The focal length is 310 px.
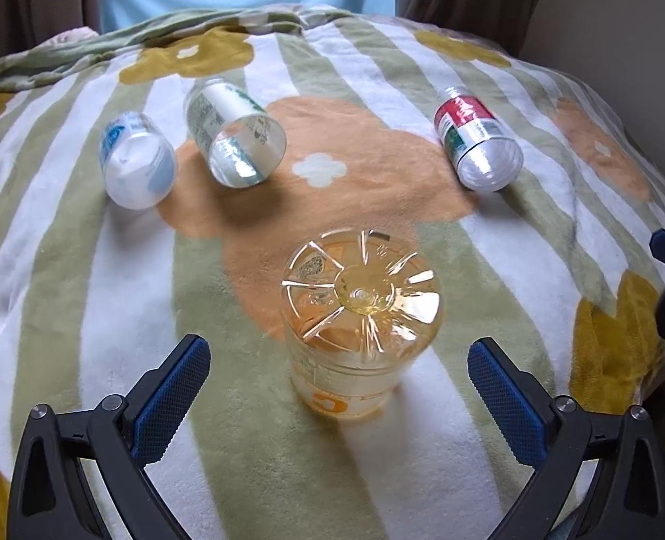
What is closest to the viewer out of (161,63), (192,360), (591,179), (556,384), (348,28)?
(192,360)

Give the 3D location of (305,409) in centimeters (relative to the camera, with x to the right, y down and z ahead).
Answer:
(-1.5, 7.9, 16.1)

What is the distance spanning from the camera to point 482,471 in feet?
0.485

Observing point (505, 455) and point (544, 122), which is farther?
point (544, 122)

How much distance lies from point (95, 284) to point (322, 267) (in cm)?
18.6

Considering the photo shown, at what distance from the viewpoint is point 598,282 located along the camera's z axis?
0.756ft

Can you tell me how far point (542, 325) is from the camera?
0.208m

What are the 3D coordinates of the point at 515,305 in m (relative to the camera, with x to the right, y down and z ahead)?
(0.148, 0.030, 0.216)

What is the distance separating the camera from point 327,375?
117mm

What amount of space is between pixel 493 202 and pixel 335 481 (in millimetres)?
274

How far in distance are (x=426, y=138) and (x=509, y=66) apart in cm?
46.5

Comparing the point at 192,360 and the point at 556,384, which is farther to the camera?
the point at 556,384

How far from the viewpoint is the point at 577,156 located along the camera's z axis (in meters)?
0.365

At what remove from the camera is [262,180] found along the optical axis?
24.1 centimetres

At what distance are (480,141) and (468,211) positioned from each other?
67 millimetres

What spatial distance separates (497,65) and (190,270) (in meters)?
0.694

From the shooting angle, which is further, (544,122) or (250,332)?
(544,122)

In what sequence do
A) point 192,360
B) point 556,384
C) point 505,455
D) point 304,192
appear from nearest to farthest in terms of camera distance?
1. point 192,360
2. point 505,455
3. point 556,384
4. point 304,192

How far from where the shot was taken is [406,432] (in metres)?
0.162

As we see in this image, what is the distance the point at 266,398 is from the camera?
0.162 metres

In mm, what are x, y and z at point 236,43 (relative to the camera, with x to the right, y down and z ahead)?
(-180, -420, 439)

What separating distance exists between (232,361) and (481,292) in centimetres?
18.6

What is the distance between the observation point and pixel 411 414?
169mm
